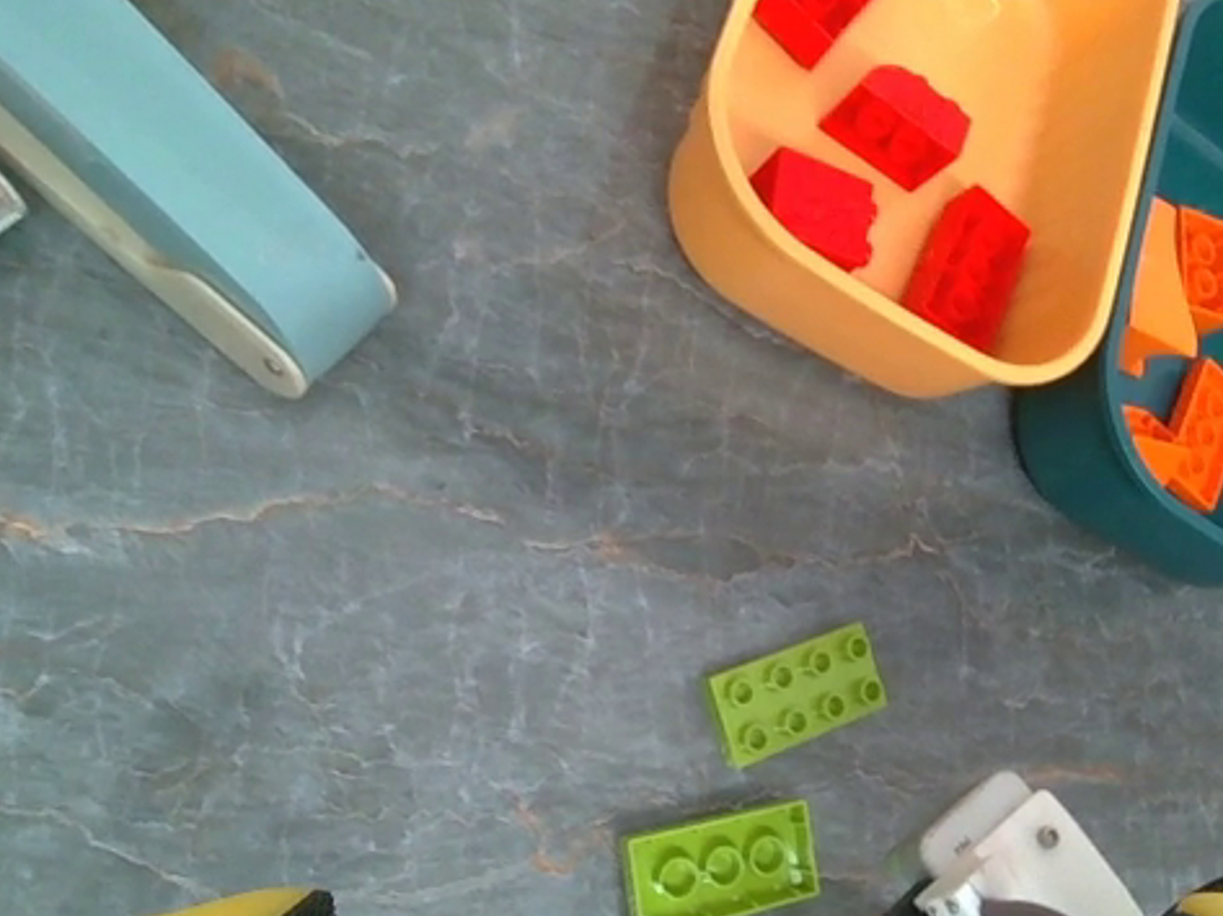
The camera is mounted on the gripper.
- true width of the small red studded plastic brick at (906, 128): 4.5 centimetres
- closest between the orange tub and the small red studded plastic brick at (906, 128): the small red studded plastic brick
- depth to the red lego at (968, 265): 39.1 centimetres
